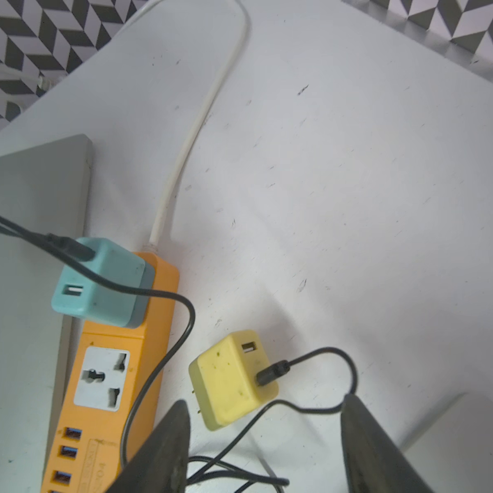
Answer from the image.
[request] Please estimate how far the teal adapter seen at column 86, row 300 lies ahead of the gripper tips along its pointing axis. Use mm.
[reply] 56 millimeters
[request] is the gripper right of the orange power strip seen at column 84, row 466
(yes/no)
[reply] Yes
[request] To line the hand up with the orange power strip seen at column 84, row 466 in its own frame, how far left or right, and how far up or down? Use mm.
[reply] 90 millimeters to the left, then 87 millimeters down
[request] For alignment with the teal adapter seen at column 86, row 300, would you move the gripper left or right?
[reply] Left
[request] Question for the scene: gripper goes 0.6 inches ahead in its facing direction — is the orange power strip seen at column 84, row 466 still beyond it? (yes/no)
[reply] Yes
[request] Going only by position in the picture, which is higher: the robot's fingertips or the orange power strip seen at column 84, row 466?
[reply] The robot's fingertips
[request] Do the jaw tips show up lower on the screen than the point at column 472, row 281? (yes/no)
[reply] Yes
